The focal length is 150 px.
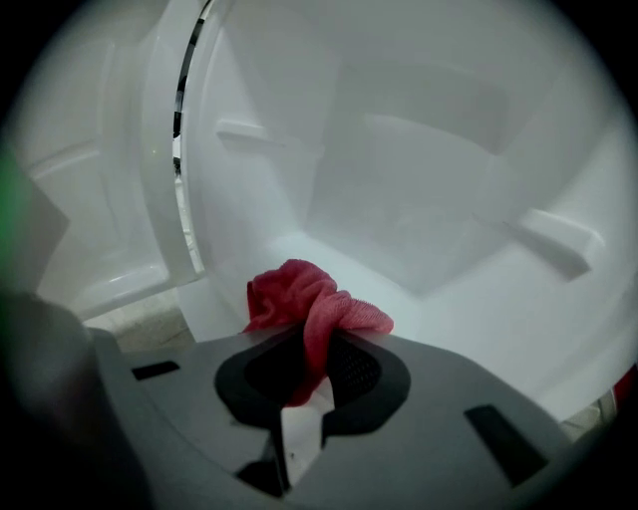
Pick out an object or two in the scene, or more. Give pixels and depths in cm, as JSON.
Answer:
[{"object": "red cloth", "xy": [304, 304], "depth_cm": 10.0}]

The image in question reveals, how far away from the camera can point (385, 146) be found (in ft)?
0.478

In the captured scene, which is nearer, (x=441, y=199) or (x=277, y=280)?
(x=277, y=280)

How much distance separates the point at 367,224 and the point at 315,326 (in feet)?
0.504

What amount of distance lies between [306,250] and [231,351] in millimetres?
184

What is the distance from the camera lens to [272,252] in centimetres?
21.2

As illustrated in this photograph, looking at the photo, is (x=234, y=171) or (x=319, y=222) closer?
(x=234, y=171)

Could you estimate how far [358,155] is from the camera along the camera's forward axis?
0.549 ft

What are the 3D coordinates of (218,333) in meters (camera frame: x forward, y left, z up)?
(0.126, 0.101, -0.083)

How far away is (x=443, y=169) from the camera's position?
0.398 feet

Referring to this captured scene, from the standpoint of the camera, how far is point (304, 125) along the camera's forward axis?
15.3 centimetres

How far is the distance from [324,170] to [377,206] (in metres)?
0.090

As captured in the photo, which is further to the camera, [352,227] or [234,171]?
[352,227]

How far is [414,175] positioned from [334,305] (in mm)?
161

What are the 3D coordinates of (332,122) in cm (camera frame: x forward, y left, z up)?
(16.2, -1.8, 16.9)

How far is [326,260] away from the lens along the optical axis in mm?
231

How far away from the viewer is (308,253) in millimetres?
232

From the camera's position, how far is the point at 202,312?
13.4 cm
